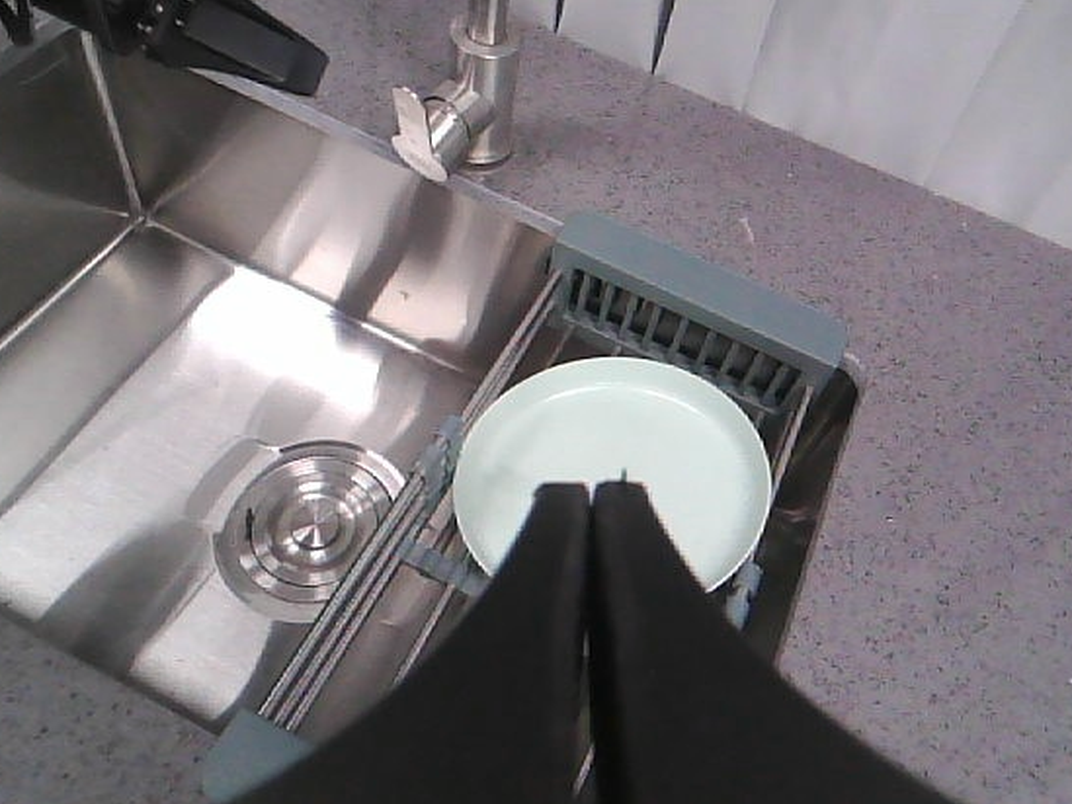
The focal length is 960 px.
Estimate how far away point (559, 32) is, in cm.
73.1
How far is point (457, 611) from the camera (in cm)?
55.1
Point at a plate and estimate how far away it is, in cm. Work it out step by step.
Location: (592, 420)
Endpoints: (459, 458), (771, 480)
Size in the image = √((771 − 459)² + (480 − 458)²) = 313 px
Real size ≈ 18.0 cm
Distance = focal length × real size ÷ size in the image = 960 × 18.0 ÷ 313 = 55.2 cm
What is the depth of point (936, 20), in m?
0.601
